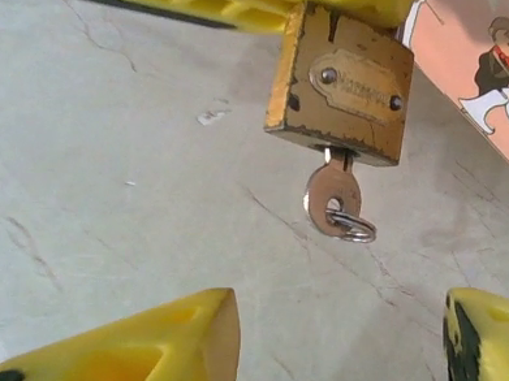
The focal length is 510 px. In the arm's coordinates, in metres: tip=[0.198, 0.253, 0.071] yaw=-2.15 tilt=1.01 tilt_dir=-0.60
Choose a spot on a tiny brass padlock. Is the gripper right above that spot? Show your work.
Tiny brass padlock: pixel (343, 78)
Where the gripper would land: (334, 358)
Error right in the picture ≈ 0.000 m
Error up in the picture ≈ 0.037 m
Picture right, in the arm's axes = (cos(yaw), sin(yaw)) = (cos(-2.15), sin(-2.15)) = (-0.547, -0.837)
Picture up, in the arm's axes = (-sin(yaw), cos(yaw)) = (0.837, -0.547)
Move = error right × picture right + error up × picture up = 0.000 × (-0.547, -0.837) + 0.037 × (0.837, -0.547) = (0.031, -0.020) m
Goal = tip + move = (0.198, 0.253) + (0.031, -0.020) = (0.229, 0.233) m
Length of the move = √(0.031² + (-0.020)²) = 0.037 m
Lined up (within 0.02 m)? 0.037 ≥ 0.02, so no
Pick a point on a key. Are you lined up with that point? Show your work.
Key: pixel (333, 193)
Where the gripper would land: (334, 358)
Error right in the picture ≈ -0.001 m
Error up in the picture ≈ 0.022 m
Picture right, in the arm's axes = (cos(yaw), sin(yaw)) = (cos(-2.15), sin(-2.15)) = (-0.547, -0.837)
Picture up, in the arm's axes = (-sin(yaw), cos(yaw)) = (0.837, -0.547)
Move = error right × picture right + error up × picture up = -0.001 × (-0.547, -0.837) + 0.022 × (0.837, -0.547) = (0.019, -0.011) m
Goal = tip + move = (0.198, 0.253) + (0.019, -0.011) = (0.217, 0.242) m
Length of the move = √(0.019² + (-0.011)²) = 0.022 m
Lined up (within 0.02 m)? 0.022 ≥ 0.02, so no
